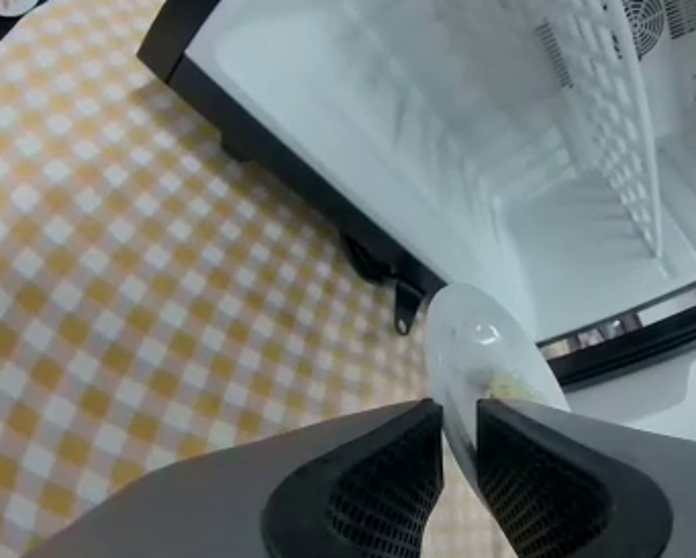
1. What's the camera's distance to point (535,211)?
0.360 m
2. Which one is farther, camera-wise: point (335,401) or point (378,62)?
point (378,62)
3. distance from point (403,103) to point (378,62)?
0.046 m
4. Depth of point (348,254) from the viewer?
0.240 m
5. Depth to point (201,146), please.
0.184 m
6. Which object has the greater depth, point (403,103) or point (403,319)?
point (403,103)
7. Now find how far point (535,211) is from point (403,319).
0.280 m
